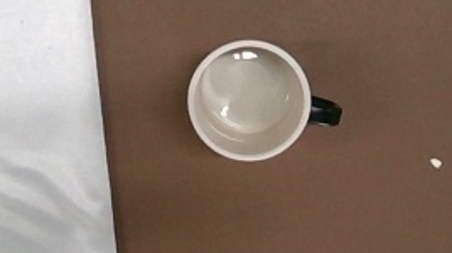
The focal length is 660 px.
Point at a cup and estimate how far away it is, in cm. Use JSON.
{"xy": [253, 103], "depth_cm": 58.9}
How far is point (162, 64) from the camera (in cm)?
58.4
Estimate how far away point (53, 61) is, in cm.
58.0
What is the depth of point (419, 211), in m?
0.607
